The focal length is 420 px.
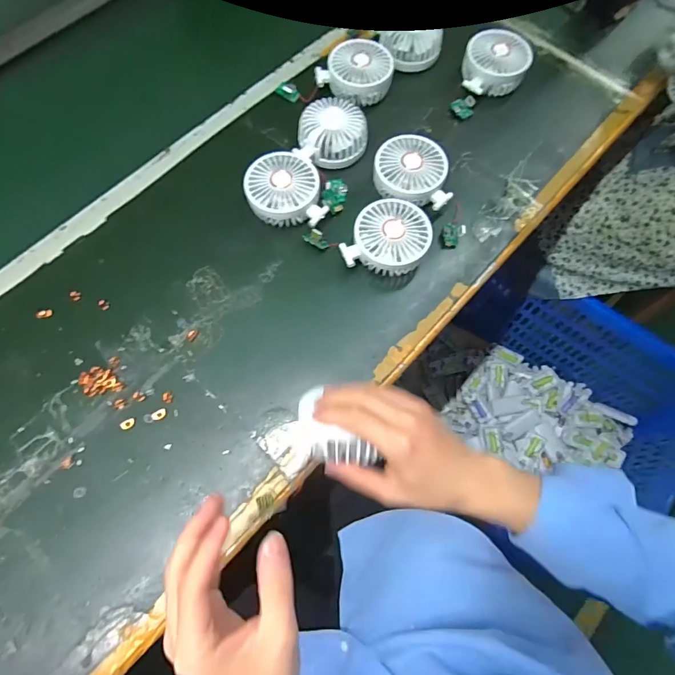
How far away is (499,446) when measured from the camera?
0.98 meters

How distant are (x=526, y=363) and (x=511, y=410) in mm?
155

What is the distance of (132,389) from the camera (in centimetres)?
45.8

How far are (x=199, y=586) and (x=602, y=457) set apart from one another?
1008 millimetres

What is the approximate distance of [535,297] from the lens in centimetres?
88.6

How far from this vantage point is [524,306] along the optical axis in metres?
0.94

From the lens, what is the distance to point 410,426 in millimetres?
325

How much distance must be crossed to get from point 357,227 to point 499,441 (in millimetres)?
730

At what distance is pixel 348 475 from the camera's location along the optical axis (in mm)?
351

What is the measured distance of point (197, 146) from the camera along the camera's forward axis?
1.868 feet

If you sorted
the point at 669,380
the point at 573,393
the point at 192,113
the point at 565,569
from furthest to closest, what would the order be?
the point at 573,393 → the point at 669,380 → the point at 192,113 → the point at 565,569

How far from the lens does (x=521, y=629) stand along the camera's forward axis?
39.6 cm

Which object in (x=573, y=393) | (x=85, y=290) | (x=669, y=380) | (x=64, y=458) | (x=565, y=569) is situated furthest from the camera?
(x=573, y=393)

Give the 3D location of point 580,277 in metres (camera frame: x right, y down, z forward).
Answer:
(0.464, -0.114, 0.793)

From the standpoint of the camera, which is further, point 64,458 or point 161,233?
point 161,233

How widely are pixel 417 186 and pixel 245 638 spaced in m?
0.46

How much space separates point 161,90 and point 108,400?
1.667ft

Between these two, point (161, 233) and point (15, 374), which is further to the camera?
point (161, 233)

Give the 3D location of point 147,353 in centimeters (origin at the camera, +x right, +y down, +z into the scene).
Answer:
(-21.7, 1.9, 47.2)

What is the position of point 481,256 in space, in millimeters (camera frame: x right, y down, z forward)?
(176, -99, 507)

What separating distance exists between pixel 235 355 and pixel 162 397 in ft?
0.30

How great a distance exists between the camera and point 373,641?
43.9 cm

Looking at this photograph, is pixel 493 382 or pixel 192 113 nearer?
pixel 192 113
